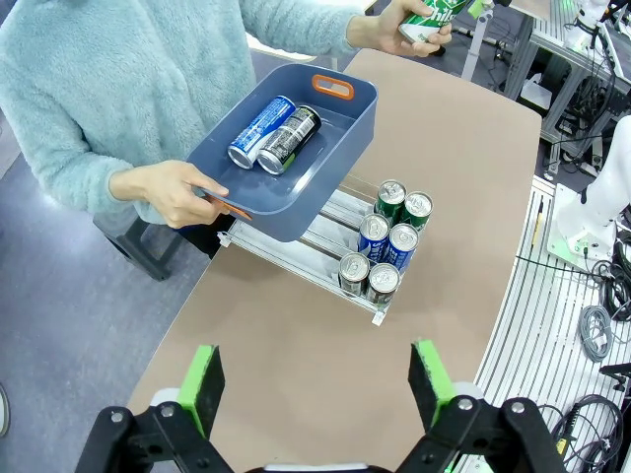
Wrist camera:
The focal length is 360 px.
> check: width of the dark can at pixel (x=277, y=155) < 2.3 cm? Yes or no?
no
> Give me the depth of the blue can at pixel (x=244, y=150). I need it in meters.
about 0.522 m
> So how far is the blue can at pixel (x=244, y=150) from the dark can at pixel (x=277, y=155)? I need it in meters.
about 0.055 m
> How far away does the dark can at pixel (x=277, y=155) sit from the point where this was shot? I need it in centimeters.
about 51.2 cm
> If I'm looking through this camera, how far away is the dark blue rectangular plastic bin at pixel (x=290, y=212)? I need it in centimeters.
about 45.5 cm
